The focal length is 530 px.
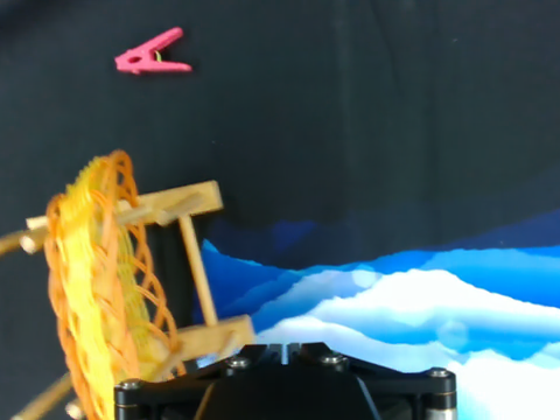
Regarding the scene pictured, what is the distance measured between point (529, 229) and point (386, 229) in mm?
105

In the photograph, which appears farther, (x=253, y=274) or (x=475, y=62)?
(x=253, y=274)

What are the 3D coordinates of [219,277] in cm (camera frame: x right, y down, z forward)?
(-4.9, 5.5, 43.1)

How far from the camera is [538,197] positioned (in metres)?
0.392

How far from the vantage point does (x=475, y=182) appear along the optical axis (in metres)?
0.396

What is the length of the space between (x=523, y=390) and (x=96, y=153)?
0.387 metres

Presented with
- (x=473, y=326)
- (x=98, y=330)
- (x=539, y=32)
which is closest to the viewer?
(x=98, y=330)

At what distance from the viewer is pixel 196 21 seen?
40.7 cm

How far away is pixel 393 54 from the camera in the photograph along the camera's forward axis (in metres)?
0.392

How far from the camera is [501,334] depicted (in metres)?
0.406

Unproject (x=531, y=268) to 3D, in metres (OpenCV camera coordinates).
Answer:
(0.191, 0.045, 0.398)

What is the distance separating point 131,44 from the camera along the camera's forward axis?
41.5cm

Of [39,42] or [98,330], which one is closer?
[98,330]

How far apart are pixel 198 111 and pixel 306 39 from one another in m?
0.099

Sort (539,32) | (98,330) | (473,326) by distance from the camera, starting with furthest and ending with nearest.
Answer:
(473,326) > (539,32) > (98,330)

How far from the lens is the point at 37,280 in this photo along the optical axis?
45.0 centimetres

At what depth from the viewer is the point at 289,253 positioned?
42.1 centimetres

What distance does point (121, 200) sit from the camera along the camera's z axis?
398 millimetres

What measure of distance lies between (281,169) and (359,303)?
124 mm

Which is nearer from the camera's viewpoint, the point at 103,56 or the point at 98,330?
the point at 98,330

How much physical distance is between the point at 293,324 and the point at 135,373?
0.158 metres

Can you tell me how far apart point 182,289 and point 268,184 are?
114mm

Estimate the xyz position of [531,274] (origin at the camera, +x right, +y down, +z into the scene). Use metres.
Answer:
(0.191, 0.049, 0.399)
